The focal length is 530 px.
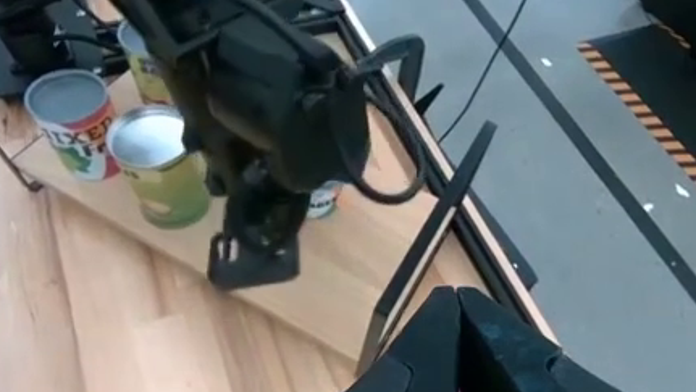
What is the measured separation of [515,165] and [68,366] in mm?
1553

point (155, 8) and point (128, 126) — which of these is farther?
point (128, 126)

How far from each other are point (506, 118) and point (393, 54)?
1.320 metres

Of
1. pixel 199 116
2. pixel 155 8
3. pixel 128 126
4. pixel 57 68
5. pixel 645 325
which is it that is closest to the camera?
pixel 155 8

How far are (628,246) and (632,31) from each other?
1176 millimetres

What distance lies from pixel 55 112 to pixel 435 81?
166.9cm

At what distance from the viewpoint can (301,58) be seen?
24.6 cm

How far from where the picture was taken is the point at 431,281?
1.837 feet

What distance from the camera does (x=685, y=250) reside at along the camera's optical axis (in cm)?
160.5

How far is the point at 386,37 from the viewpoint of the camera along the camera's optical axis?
2.132 m

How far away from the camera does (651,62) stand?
7.046 feet

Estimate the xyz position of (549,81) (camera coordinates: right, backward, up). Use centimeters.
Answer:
(80.9, -204.0, 45.9)

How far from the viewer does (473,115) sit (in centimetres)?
191.1

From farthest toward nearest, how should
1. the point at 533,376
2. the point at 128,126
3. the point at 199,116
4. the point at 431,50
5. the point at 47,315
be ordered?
the point at 431,50
the point at 47,315
the point at 128,126
the point at 199,116
the point at 533,376

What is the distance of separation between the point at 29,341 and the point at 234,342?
17.9 cm

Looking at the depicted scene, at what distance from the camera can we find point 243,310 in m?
0.528

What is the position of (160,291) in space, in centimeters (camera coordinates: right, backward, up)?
(-18.1, -53.6, -9.4)

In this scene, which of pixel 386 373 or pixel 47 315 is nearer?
pixel 386 373

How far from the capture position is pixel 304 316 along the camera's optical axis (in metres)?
0.483

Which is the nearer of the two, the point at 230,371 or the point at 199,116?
the point at 199,116

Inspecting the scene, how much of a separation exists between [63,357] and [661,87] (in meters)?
2.278

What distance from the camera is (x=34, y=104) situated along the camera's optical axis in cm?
49.2

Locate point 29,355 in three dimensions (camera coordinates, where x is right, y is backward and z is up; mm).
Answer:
(-280, -496, -143)
